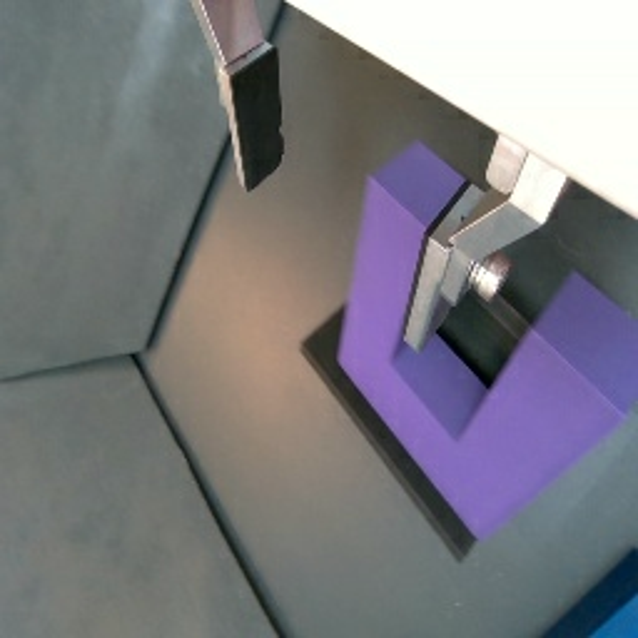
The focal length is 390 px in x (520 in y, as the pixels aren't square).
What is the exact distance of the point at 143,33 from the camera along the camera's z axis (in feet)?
0.924

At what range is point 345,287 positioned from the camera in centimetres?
25.9

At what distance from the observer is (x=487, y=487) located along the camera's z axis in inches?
6.50

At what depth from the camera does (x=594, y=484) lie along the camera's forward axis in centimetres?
18.6

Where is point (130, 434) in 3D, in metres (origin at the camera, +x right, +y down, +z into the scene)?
(-0.161, 0.078, 0.343)

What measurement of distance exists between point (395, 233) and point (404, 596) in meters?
0.177

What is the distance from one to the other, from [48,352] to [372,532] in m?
0.314

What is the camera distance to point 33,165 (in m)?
0.306

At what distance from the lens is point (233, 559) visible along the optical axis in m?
0.300

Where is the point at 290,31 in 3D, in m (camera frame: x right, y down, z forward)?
(-0.016, -0.158, 0.284)

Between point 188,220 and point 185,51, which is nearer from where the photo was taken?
point 185,51

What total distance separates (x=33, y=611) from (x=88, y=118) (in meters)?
0.280

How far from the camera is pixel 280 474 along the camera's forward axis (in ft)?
0.941

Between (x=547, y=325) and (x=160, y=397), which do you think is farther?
(x=160, y=397)

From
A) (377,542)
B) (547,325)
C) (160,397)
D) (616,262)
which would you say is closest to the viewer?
(547,325)

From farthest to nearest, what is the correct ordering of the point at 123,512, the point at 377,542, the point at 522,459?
the point at 123,512 → the point at 377,542 → the point at 522,459

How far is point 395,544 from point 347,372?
0.292 ft

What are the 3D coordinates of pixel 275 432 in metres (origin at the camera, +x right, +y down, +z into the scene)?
(-0.027, 0.064, 0.289)

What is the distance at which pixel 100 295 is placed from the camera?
1.129ft

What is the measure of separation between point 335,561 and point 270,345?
12.2 cm

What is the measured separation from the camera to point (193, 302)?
33.8 centimetres

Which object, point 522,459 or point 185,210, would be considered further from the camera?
point 185,210

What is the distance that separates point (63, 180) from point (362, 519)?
0.990ft
